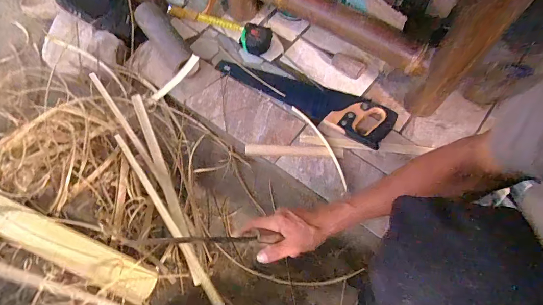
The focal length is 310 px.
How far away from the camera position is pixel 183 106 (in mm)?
774

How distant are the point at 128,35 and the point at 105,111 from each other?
26.4 centimetres

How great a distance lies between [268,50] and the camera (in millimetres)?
820

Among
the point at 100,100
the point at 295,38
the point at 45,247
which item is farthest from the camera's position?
the point at 295,38

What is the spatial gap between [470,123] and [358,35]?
0.343m

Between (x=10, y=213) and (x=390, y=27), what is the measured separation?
0.914 m

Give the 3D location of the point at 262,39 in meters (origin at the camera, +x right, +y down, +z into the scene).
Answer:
(-0.023, -0.294, 0.814)

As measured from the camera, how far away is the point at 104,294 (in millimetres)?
591

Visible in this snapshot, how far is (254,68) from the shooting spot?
81.3 cm

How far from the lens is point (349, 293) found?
624mm

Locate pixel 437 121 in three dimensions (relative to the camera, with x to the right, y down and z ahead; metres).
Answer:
(0.399, -0.075, 0.751)

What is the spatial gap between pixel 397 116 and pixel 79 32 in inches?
33.01

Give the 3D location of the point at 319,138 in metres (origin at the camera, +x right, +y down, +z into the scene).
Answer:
(0.111, -0.033, 0.727)

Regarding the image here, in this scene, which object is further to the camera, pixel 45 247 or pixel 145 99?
pixel 145 99

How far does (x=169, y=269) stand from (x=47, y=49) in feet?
2.009

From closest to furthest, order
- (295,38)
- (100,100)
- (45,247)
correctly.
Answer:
1. (45,247)
2. (100,100)
3. (295,38)

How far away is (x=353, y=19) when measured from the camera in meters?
0.693

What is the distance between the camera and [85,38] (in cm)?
83.3

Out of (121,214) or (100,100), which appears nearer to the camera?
(121,214)

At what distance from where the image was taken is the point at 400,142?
72.1 centimetres

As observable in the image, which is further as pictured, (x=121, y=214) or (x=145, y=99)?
(x=145, y=99)

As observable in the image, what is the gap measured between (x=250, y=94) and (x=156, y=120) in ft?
0.773

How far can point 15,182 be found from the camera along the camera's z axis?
2.204 feet
